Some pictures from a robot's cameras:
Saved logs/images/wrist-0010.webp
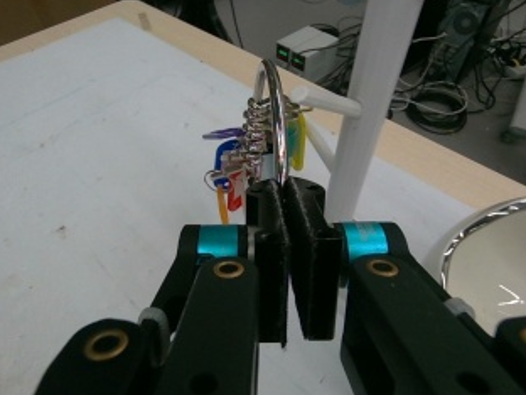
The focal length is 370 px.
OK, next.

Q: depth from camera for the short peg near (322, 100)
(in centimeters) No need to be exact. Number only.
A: 14
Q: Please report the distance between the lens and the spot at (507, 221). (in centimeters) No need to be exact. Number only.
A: 18
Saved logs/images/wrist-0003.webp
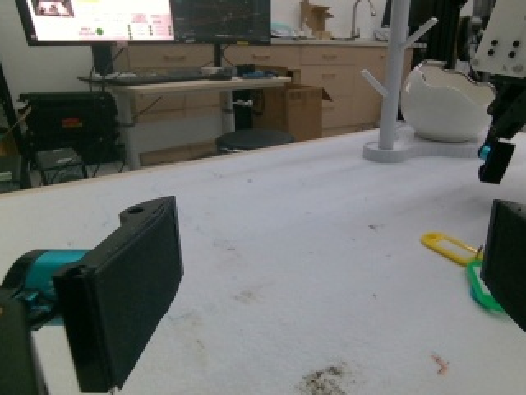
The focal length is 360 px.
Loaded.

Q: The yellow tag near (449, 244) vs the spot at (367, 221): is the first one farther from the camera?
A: no
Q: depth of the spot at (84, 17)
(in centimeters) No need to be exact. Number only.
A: 148
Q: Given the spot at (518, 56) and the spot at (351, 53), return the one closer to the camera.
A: spot at (518, 56)
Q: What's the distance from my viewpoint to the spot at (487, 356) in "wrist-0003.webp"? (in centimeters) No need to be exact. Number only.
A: 16
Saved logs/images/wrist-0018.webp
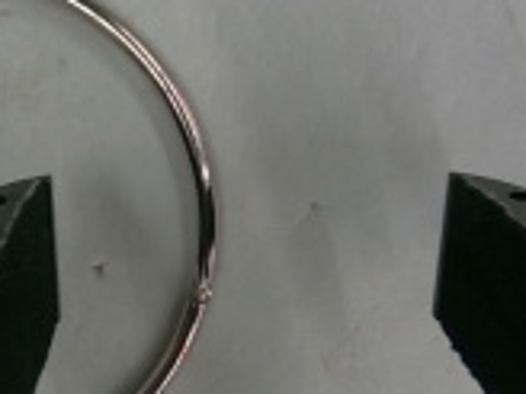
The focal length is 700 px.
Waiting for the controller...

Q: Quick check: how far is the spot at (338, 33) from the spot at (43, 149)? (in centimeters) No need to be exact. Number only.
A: 5
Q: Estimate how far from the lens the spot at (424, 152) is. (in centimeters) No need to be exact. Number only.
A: 12
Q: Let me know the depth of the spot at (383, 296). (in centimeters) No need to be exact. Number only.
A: 12
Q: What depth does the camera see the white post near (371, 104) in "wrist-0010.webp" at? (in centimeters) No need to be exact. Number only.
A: 17
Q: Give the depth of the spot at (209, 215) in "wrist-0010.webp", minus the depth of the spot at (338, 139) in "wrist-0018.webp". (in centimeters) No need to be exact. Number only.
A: 18
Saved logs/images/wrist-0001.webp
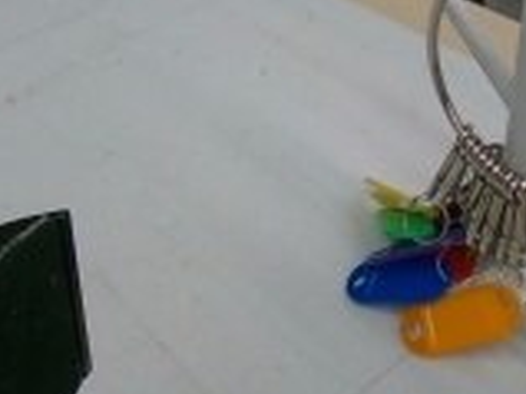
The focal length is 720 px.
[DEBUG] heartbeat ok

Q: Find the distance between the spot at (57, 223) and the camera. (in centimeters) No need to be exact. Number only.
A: 9
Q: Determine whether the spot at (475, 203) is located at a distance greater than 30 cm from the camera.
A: no
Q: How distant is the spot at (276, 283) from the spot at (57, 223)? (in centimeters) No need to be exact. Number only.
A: 22
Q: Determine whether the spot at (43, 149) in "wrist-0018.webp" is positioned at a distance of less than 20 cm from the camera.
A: yes
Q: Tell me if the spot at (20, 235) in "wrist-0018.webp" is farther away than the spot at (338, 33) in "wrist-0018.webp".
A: no
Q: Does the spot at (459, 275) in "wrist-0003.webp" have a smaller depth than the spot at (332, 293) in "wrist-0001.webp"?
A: yes
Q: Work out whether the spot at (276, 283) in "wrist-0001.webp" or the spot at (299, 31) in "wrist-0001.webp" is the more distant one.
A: spot at (299, 31) in "wrist-0001.webp"
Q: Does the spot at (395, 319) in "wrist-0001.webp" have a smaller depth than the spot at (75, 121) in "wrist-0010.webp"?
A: yes
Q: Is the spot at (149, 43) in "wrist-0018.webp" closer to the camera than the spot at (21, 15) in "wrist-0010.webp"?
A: yes
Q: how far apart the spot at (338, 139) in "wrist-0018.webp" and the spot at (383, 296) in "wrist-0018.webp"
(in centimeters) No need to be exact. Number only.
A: 3
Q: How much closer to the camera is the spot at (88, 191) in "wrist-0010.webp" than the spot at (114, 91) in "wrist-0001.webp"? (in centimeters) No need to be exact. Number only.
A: 11
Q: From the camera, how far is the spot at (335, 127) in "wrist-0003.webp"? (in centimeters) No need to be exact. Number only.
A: 269
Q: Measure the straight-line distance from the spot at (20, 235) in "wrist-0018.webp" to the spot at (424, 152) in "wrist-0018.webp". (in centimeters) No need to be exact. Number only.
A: 7
